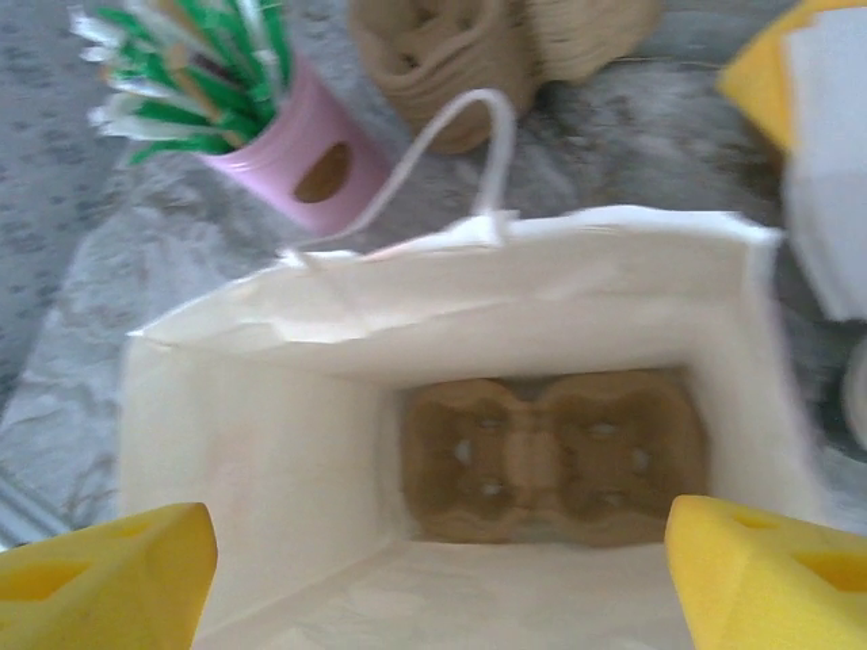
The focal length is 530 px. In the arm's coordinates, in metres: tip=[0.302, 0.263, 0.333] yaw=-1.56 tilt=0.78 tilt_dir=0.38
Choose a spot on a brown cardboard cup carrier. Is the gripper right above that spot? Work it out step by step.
Brown cardboard cup carrier: at (556, 454)
Spot straight below the gripper: (584, 486)
Gap right in the picture ≈ -0.015 m
Gap up in the picture ≈ 0.021 m
Picture right, in the arm's axes = (cos(yaw), sin(yaw)) = (cos(-1.56), sin(-1.56)) = (0.011, -1.000)
Picture up, in the arm's axes = (-sin(yaw), cos(yaw)) = (1.000, 0.011)
Move = gap right × picture right + gap up × picture up = -0.015 × (0.011, -1.000) + 0.021 × (1.000, 0.011) = (0.021, 0.015) m
New position = tip + move = (0.302, 0.263) + (0.021, 0.015) = (0.323, 0.278) m
Distance to move = √(0.021² + 0.015²) = 0.026 m
Lined up (within 0.02 m)? 0.026 ≥ 0.02, so no
